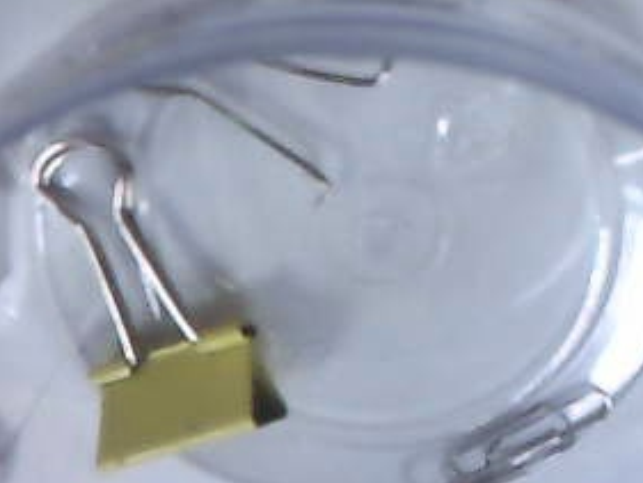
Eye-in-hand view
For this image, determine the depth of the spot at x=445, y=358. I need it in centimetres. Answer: approx. 16.4 centimetres
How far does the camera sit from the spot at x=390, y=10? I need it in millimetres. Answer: approx. 136 millimetres
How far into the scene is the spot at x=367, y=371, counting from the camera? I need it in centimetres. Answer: approx. 16.6 centimetres
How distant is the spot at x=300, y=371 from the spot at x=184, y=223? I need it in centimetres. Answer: approx. 3.0 centimetres
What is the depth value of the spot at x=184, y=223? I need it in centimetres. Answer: approx. 15.6 centimetres
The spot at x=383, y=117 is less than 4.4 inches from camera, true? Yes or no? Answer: no
